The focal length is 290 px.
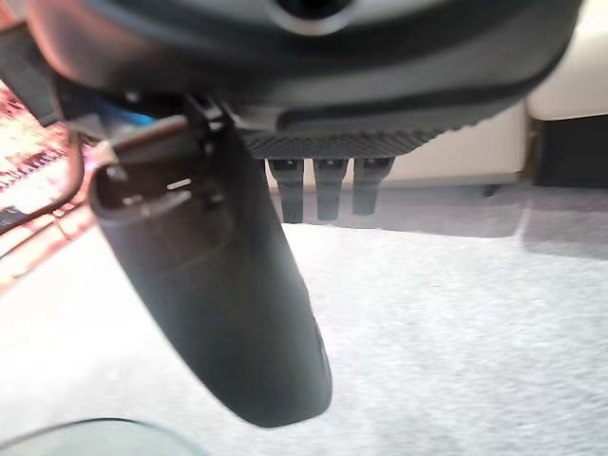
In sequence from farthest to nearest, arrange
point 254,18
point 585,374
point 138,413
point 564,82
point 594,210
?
point 138,413 → point 594,210 → point 564,82 → point 585,374 → point 254,18

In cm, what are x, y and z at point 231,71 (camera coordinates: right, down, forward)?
(-1.2, -2.7, 4.6)

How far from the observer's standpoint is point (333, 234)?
867 millimetres

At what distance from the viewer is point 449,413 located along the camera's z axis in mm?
385

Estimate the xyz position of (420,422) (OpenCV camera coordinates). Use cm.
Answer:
(16.0, 25.3, 39.2)

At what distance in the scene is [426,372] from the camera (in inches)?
17.28

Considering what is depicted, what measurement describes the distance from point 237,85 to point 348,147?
34 mm

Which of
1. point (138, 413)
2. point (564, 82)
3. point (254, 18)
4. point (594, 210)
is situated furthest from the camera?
point (138, 413)

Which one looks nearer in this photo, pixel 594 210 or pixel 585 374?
pixel 585 374

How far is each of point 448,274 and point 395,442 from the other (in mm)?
317

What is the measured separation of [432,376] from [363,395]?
0.110 m

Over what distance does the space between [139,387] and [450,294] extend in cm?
75.1

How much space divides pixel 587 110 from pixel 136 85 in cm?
60.1

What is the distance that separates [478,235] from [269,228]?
0.666 m

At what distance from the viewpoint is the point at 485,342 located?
43.4 centimetres

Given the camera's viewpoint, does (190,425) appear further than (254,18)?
Yes

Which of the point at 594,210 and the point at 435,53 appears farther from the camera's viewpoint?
the point at 594,210

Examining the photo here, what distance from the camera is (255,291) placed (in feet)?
0.205

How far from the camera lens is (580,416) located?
32.0 centimetres

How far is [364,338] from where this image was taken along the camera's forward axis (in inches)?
21.07

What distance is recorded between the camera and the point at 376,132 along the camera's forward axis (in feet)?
0.202

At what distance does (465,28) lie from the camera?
42 mm

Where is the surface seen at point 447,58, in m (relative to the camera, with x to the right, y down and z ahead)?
(0.023, -0.028, 0.045)
